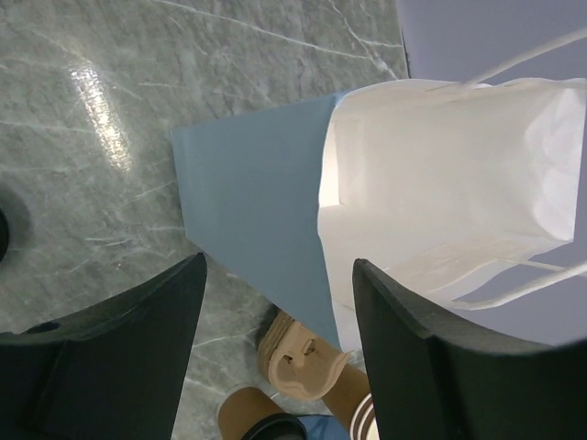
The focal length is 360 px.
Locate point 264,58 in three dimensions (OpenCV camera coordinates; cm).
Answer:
(-3.1, -18.2, 39.5)

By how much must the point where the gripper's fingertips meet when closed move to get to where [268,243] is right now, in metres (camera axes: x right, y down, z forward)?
(-0.007, -0.006, 0.051)

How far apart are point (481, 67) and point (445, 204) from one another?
0.729 feet

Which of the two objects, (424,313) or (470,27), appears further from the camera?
(470,27)

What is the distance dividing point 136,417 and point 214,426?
1.357ft

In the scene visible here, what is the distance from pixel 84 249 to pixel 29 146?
0.100 metres

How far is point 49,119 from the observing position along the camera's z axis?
304 mm

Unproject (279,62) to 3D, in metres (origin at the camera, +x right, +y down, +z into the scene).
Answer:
(-0.015, -0.181, 0.405)

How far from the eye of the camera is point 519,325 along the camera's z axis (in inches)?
20.80

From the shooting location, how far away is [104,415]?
0.074 m

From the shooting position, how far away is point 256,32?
0.386m

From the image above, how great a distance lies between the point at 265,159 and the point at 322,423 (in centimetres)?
48.7

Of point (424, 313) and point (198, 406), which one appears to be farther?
point (198, 406)

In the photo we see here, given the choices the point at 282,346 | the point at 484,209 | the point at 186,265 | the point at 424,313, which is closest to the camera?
the point at 424,313

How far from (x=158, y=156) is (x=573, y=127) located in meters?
0.343

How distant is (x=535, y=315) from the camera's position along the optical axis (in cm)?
50.0

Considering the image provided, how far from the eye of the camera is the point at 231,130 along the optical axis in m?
0.224

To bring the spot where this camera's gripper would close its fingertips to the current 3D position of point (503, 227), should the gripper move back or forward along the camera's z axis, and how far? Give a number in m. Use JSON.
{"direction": "forward", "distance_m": 0.130}

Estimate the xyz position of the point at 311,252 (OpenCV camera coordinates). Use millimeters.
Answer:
(8, 13, 160)

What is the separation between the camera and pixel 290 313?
19.3cm

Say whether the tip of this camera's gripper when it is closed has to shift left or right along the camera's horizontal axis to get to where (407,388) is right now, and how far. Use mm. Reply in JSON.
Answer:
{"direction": "right", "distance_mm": 31}

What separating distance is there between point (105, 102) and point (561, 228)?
0.385m

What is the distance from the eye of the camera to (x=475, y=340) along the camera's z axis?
68 millimetres

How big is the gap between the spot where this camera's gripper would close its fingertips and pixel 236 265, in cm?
11.3

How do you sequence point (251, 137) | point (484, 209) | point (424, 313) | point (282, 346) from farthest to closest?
point (282, 346) > point (484, 209) > point (251, 137) > point (424, 313)

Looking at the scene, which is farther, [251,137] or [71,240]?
[71,240]

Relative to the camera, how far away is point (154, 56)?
338mm
